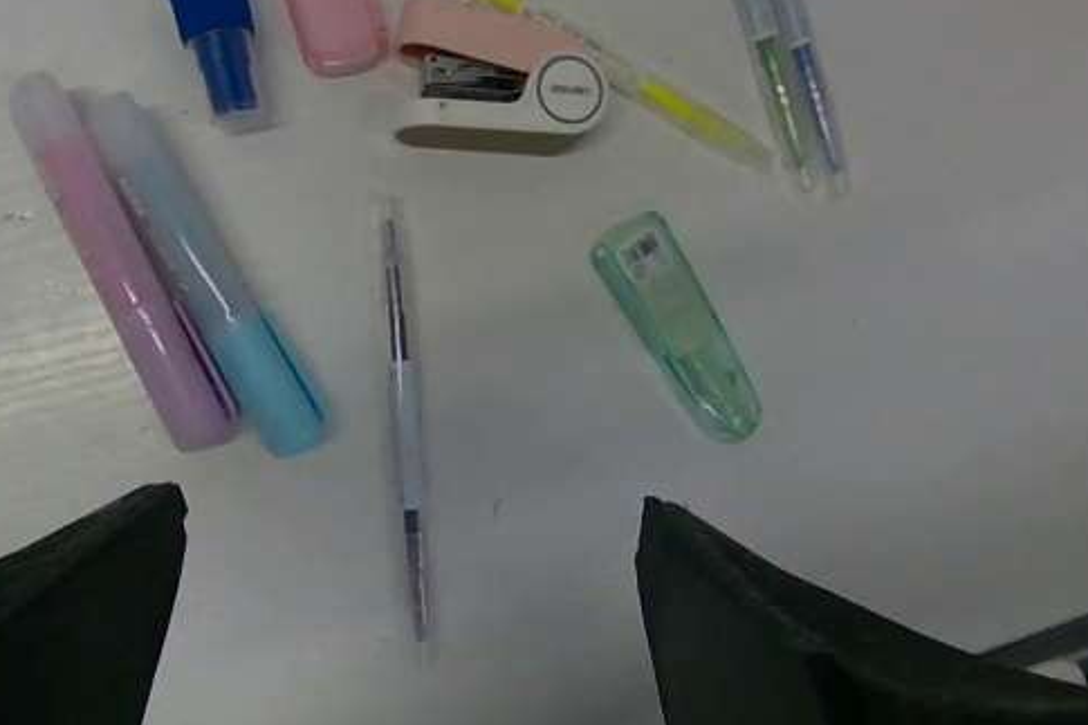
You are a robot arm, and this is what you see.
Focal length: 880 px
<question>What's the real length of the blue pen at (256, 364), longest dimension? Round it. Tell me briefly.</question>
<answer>Best guess, 5 inches.</answer>
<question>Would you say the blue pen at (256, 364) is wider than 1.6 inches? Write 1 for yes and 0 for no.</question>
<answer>0</answer>
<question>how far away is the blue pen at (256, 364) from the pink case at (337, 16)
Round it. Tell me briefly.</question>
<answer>About 4 inches.</answer>
